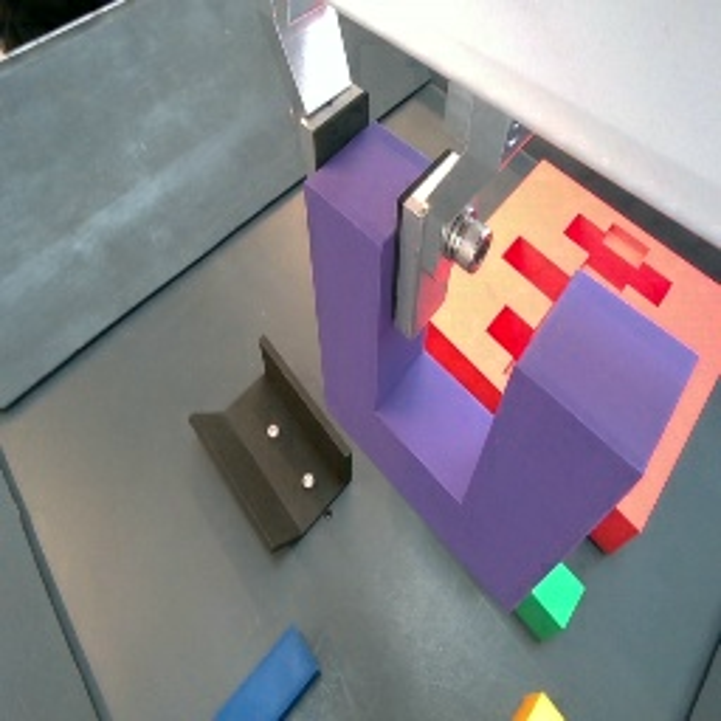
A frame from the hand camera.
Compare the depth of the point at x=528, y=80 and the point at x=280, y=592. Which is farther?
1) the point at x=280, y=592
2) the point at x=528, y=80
1
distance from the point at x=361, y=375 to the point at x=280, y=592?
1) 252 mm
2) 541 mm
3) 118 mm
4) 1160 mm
1
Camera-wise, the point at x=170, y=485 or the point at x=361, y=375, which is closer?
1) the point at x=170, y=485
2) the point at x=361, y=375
2
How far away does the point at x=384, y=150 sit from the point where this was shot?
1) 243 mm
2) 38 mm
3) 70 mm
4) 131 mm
4
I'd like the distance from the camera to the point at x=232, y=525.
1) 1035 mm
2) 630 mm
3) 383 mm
3
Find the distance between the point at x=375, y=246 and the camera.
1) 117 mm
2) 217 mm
1
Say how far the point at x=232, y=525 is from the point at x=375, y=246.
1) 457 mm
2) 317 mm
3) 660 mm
2
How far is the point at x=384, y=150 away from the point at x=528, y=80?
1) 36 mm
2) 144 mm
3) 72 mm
3
